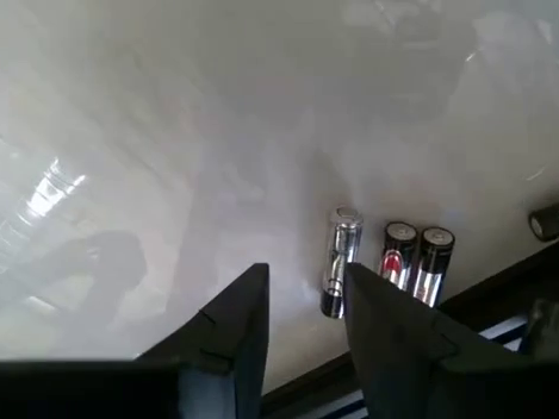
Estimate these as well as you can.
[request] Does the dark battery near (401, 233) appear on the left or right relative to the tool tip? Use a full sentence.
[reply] Horizontally, the dark battery near (401, 233) is offset from the gripper to the right.
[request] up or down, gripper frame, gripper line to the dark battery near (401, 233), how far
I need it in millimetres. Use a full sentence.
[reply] For the arm to point straight at the dark battery near (401, 233), its up/down shift in the gripper's own frame is 5 mm up.
